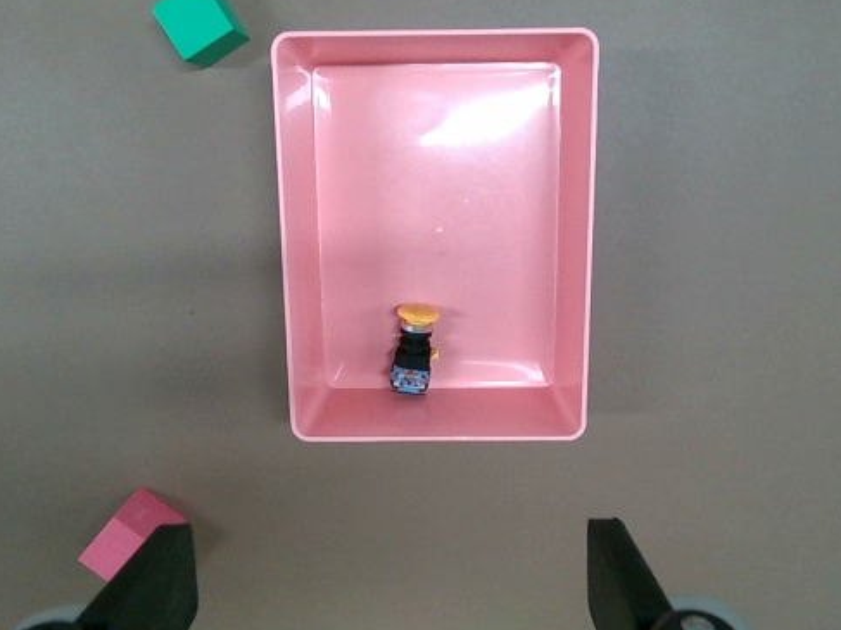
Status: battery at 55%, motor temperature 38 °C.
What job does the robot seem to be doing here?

It looks like a pick-and-place task, moving small objects into or out of a pink tray.

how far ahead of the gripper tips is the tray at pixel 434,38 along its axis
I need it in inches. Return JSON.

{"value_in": 14.3}

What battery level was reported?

55%

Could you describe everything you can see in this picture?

A pink rectangular tray sits on a plain grey surface, holding a small black and blue part with a yellow-orange round top. A green block is at the upper left and a pink block is at the lower left, partly hidden by a gripper finger. Two dark gripper fingers reach in from the bottom edge.

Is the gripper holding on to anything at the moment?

No, its two dark fingers are wide apart with nothing gripped between them.

